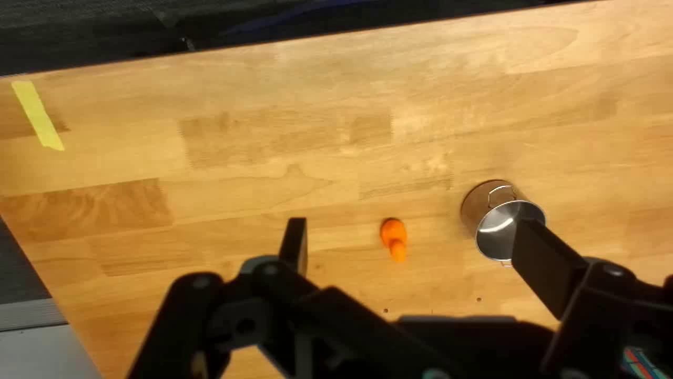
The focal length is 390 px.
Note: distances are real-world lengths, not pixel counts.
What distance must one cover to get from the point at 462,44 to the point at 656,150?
328 mm

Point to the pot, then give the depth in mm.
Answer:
[480,205], 531 mm

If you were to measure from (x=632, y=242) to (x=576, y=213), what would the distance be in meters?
0.12

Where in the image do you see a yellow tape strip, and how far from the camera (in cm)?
(38,116), 47.3 cm

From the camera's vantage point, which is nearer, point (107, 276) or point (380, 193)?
point (380, 193)

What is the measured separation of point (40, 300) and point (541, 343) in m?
2.09

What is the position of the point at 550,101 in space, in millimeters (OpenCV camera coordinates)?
(272, -115, 495)

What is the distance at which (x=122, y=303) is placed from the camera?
62.2 cm

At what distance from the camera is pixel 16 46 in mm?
1236

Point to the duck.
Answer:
(394, 237)

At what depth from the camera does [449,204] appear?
1.837 feet

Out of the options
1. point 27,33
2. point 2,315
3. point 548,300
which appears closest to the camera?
point 548,300

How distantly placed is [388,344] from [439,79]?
44.6cm

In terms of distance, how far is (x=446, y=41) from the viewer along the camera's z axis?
0.45m

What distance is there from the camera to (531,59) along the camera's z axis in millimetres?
468

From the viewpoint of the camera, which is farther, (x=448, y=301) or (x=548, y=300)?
(x=448, y=301)

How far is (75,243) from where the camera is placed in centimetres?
56.4

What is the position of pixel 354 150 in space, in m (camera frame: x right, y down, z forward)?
(0.021, -0.054, 0.514)

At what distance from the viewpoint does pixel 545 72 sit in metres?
0.48

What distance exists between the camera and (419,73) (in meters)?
0.47
